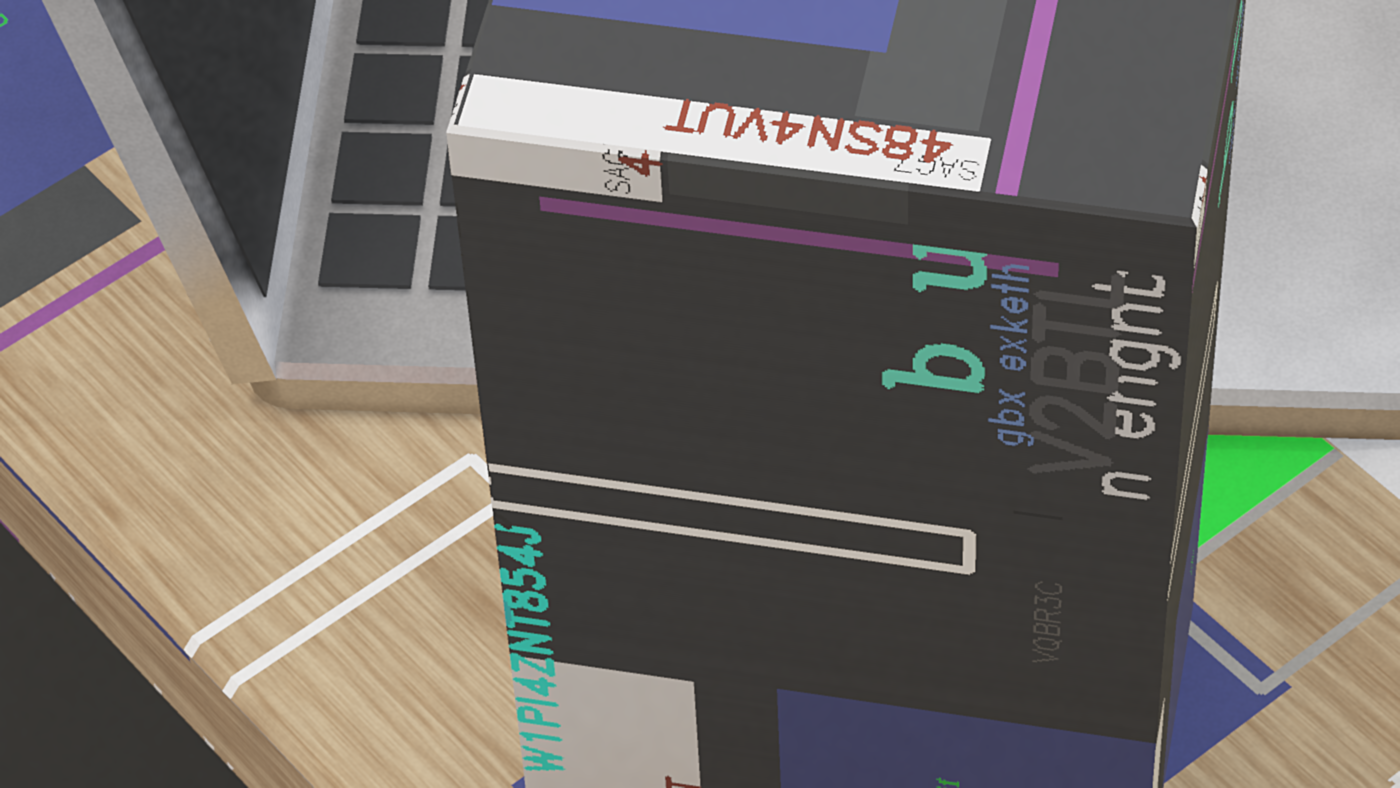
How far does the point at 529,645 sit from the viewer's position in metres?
0.649

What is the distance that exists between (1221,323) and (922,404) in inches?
6.26

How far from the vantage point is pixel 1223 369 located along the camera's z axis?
2.385 ft

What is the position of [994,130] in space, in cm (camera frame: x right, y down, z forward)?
(3.8, -3.4, 55.8)

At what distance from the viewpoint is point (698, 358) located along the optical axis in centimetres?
58.8

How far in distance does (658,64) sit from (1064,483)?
82mm

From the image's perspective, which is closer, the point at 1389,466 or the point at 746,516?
the point at 746,516

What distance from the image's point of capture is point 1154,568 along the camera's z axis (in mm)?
604

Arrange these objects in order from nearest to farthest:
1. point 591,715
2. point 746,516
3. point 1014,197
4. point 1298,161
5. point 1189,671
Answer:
point 1014,197 < point 746,516 < point 591,715 < point 1189,671 < point 1298,161

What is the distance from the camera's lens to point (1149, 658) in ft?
2.035

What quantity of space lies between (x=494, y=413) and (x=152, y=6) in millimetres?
121

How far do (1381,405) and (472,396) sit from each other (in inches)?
5.99

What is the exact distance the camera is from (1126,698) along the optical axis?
62.9 cm

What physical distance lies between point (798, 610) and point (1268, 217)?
158mm

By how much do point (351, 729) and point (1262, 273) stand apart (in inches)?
6.82

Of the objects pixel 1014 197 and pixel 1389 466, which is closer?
pixel 1014 197

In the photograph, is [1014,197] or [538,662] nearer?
[1014,197]

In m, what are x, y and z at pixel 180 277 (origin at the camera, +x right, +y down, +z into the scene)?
(-0.085, -0.019, 0.717)

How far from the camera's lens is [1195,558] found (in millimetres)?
693

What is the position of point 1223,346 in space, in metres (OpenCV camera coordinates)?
(0.088, -0.008, 0.730)

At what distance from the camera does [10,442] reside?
2.435 ft

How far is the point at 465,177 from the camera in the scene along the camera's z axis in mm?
568

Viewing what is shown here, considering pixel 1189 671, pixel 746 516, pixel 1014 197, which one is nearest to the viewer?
pixel 1014 197
